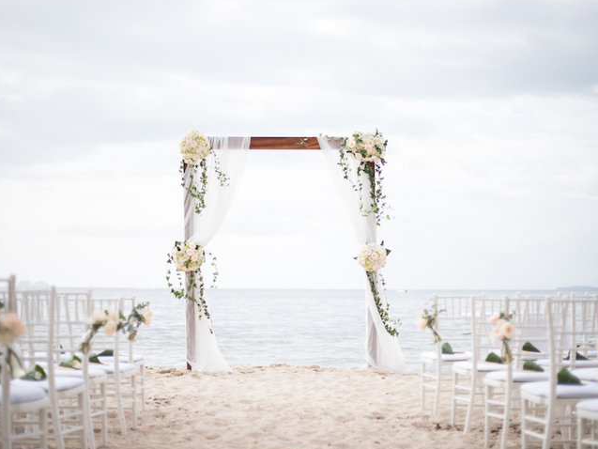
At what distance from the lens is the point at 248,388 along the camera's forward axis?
7095 mm

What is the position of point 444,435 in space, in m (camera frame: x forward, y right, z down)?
(5.04, 1.08, 1.56)

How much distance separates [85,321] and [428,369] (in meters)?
7.36

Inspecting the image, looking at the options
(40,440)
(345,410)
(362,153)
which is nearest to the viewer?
(40,440)

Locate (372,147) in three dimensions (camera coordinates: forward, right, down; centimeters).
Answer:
(815, 88, -93)

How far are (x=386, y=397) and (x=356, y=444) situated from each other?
1896mm

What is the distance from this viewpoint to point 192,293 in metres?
8.21

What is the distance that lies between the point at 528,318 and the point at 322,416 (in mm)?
1908

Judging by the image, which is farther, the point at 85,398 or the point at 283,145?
the point at 283,145

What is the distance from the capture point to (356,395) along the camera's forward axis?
672cm

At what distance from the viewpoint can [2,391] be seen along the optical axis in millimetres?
3299

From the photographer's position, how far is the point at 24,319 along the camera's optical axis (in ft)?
13.7

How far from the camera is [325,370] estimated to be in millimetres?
8367

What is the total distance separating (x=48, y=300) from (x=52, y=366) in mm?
556

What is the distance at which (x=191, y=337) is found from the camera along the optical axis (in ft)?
27.3

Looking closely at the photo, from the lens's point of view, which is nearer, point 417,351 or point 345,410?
point 345,410

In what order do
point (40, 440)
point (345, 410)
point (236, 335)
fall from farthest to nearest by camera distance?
point (236, 335) → point (345, 410) → point (40, 440)

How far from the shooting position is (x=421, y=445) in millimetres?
4729

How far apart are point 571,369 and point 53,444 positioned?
3645mm

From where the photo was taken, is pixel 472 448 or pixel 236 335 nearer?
pixel 472 448

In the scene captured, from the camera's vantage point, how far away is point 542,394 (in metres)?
3.79

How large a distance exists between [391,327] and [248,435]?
3561 mm

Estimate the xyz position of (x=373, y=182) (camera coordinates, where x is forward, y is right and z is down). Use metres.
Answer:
(8.29, 0.90, -0.51)
